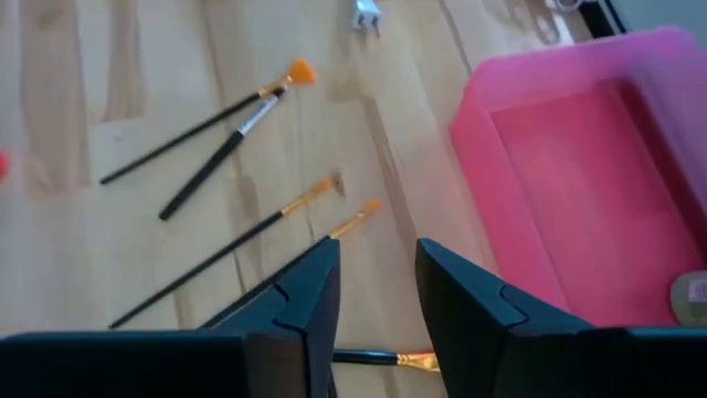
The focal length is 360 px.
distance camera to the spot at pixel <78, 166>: 10.1 inches
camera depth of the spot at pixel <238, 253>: 9.9 inches
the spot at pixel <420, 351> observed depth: 9.7 inches
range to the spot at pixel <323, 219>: 10.5 inches
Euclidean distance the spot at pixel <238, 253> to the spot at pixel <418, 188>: 5.6 inches
